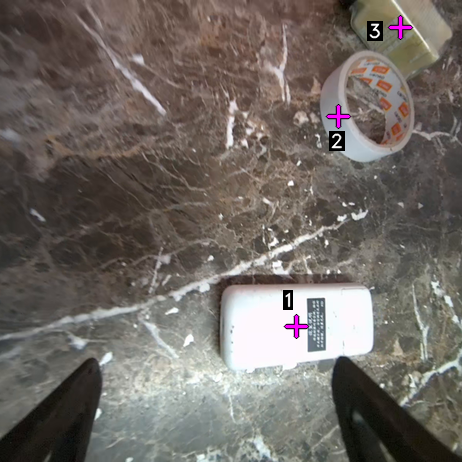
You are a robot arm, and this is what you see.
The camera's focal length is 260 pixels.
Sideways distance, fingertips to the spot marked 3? Right 7.0 inches
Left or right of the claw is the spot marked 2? Right
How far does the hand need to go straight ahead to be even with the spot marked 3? About 8.9 inches
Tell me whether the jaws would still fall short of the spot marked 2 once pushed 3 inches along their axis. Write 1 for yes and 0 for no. 1
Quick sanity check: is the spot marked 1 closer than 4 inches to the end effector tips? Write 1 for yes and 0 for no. 0
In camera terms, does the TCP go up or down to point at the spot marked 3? Up
